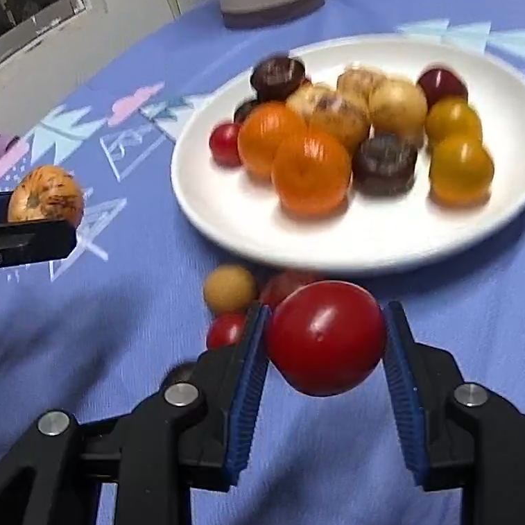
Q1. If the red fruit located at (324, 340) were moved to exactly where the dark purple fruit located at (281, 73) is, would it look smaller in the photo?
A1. yes

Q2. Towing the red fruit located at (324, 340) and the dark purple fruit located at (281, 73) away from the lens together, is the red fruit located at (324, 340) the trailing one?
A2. yes

